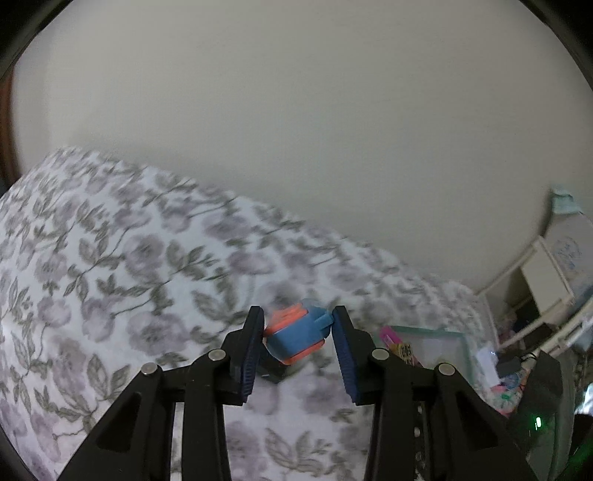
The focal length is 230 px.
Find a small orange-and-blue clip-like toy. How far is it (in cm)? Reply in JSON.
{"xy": [297, 329], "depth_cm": 10.2}
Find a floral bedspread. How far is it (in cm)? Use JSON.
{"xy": [126, 266], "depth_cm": 24.1}
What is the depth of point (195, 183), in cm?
38.7
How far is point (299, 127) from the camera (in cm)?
32.9
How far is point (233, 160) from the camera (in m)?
0.375
